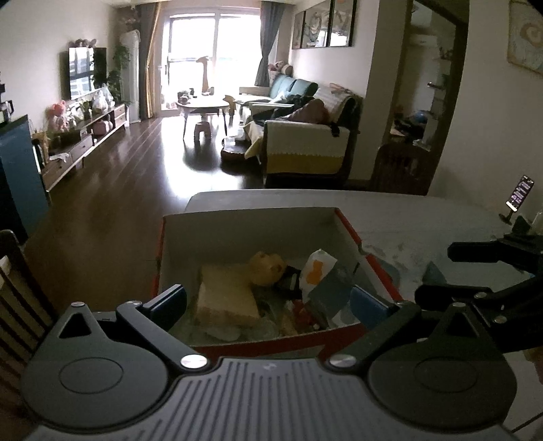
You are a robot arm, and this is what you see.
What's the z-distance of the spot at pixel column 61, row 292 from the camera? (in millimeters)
Depth: 1102 millimeters.
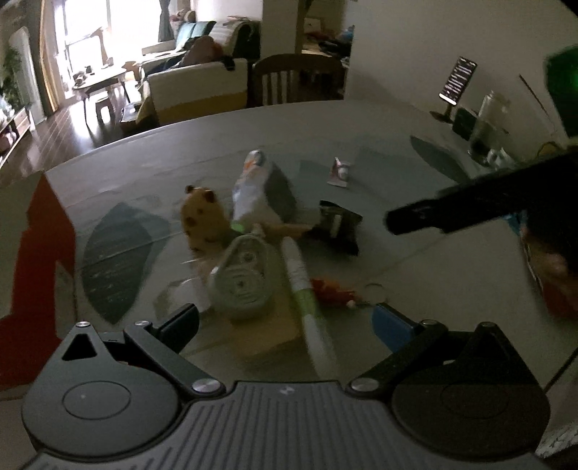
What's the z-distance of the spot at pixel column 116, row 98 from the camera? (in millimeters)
Depth: 2793 millimeters.
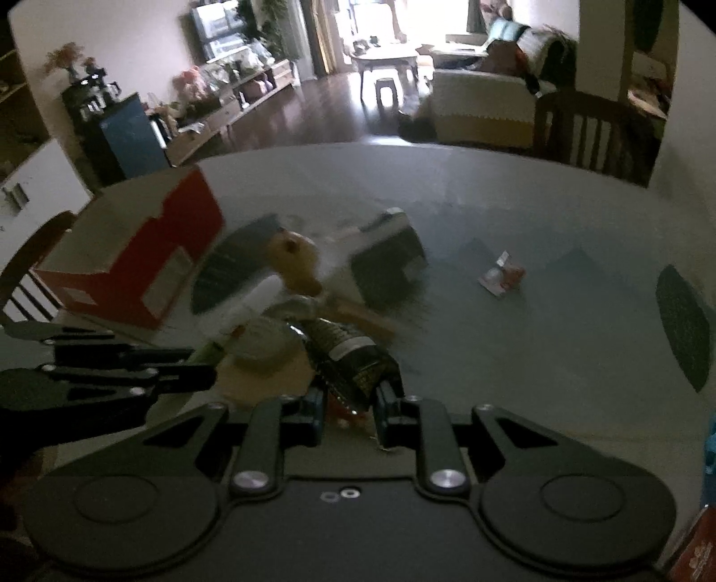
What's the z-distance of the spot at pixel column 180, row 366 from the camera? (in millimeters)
Depth: 181 millimeters.
